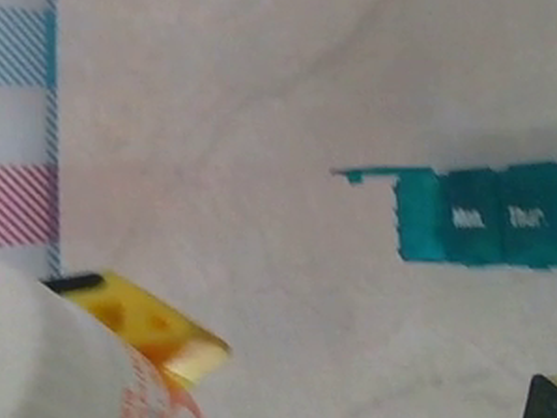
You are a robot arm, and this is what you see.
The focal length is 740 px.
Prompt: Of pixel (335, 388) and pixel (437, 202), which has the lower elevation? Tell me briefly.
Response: Of pixel (335, 388) and pixel (437, 202), pixel (335, 388) is lower.

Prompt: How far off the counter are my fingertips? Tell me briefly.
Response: The fingertips are 222 mm off the counter.

